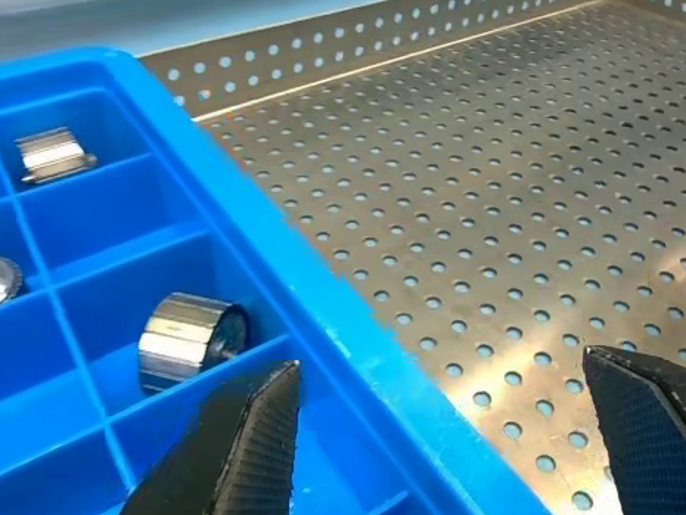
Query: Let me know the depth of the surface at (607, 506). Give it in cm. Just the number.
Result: 18.0
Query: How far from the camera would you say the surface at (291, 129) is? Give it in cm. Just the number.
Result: 35.4
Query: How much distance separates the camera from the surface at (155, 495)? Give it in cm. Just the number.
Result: 6.7
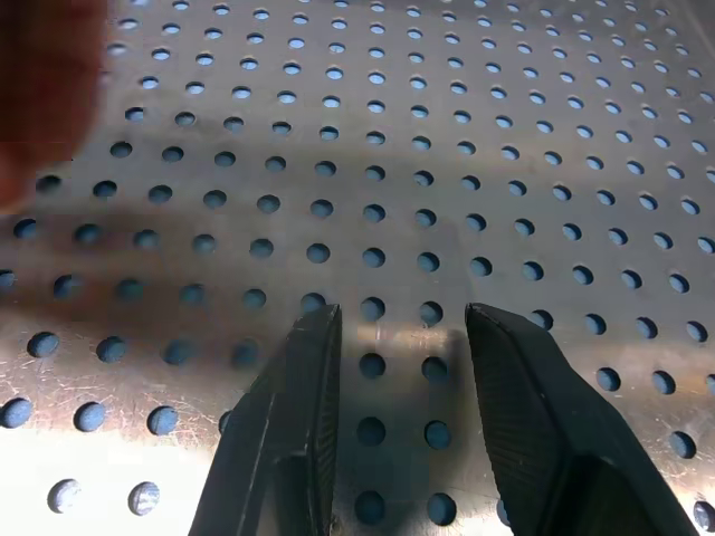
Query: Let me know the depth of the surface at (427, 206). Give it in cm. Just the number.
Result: 14.0
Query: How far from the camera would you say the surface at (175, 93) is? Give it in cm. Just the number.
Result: 15.1
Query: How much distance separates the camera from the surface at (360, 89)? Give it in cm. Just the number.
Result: 16.3
